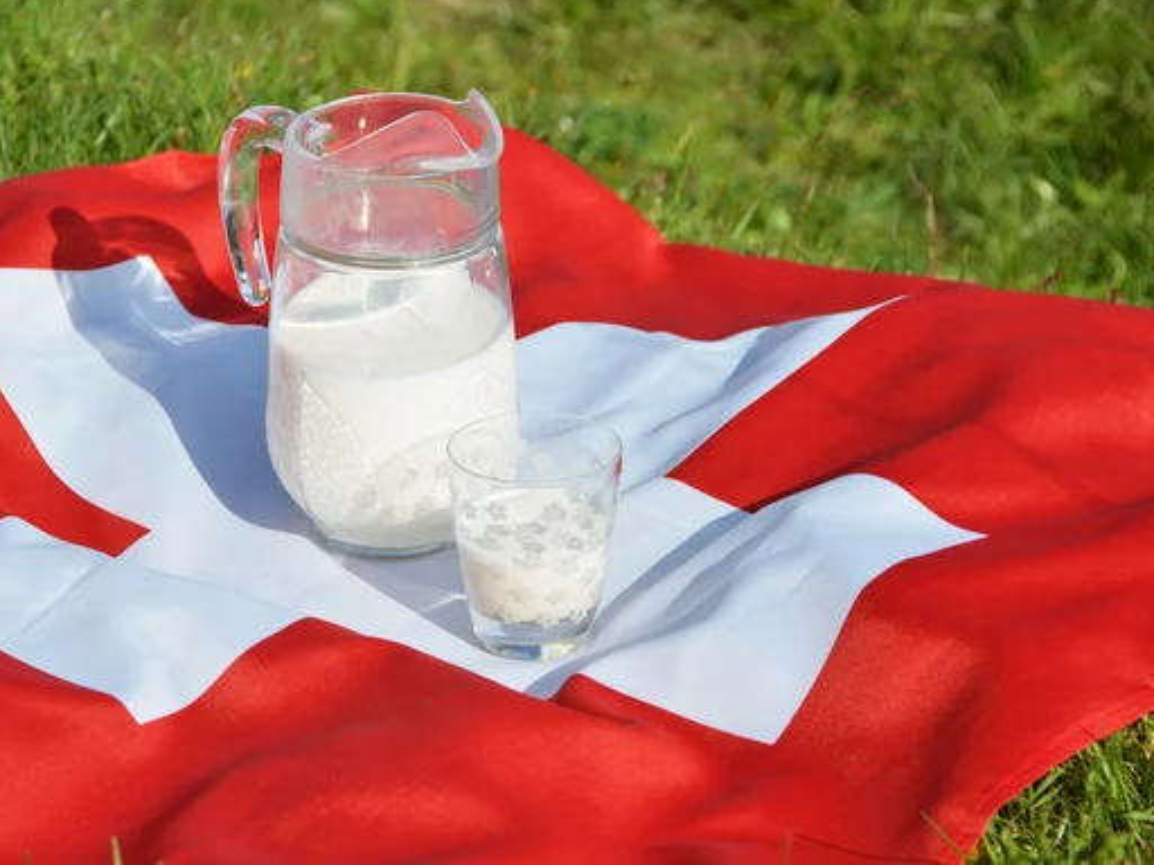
Prompt: Could you tell me the width of the glass pitcher? Give it in feet.
Response: ~0.4 ft

Prompt: narrower than 0.47 ft, the glass of milk located at [535, 528]?
Response: yes

Prompt: The glass of milk located at [535, 528], length end to end? Give it in feet.
Response: ~0.4 ft

Prompt: Compute the real length of the pitcher handle. Give it in feet.
Response: ~0.3 ft

Prompt: How long is the glass pitcher in reality? Give it in feet.
Response: ~0.7 ft

Prompt: real length of the glass rim located at [406, 97]? Give it in feet.
Response: ~0.3 ft

